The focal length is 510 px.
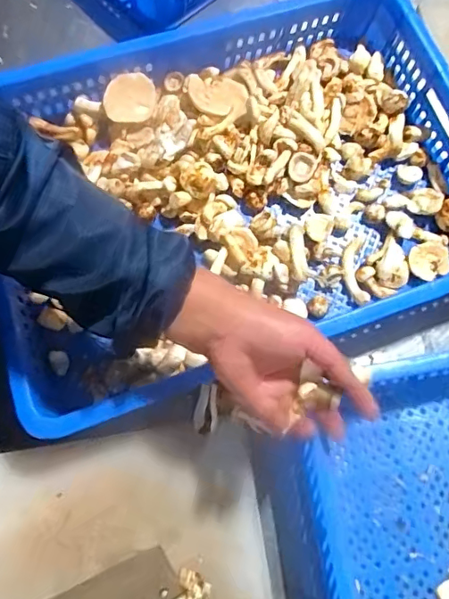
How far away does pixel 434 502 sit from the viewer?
59.2 centimetres

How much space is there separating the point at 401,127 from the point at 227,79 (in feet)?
0.806

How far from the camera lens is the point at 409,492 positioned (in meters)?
0.596

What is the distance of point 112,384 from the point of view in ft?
1.916

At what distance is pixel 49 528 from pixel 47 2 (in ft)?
2.292

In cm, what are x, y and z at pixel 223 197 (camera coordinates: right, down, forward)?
(-0.2, -13.5, 63.3)

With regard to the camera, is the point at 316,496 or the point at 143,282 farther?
the point at 316,496

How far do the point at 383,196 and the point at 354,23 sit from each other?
253mm

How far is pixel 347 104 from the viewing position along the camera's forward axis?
25.74 inches

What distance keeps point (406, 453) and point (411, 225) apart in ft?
0.880

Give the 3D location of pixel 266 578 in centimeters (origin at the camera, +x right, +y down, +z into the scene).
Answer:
(4.2, 27.6, 57.0)

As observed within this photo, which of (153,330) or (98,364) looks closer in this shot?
(153,330)

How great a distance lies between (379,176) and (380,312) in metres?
0.227

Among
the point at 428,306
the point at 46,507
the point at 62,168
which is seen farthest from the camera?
the point at 428,306

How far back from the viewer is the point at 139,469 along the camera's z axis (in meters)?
0.583

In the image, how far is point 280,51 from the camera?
673 mm

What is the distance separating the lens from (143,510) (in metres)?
0.578

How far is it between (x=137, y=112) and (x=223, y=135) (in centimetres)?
11.6

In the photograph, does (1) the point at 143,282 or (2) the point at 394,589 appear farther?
(2) the point at 394,589

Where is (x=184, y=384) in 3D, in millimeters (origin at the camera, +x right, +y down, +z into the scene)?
(-40, 78, 516)

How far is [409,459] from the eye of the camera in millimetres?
602

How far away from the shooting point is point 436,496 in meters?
0.593

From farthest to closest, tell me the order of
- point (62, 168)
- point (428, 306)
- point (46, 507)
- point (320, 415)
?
point (428, 306) → point (46, 507) → point (320, 415) → point (62, 168)
